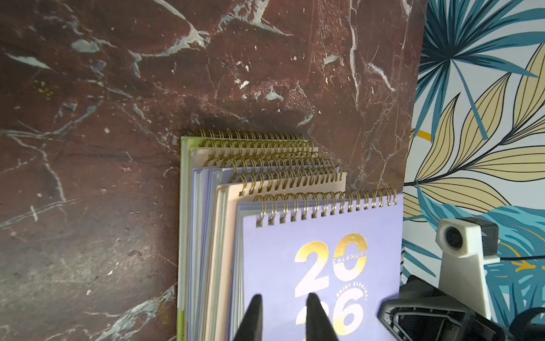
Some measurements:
In this image, the depth of the surface at (243, 36) is roughly 22.6 cm.
A string stretched from the surface at (515, 58) to the surface at (243, 36) would measure 60.2 cm.
From the viewpoint of this photo, the surface at (515, 58) is 48.3 cm away.
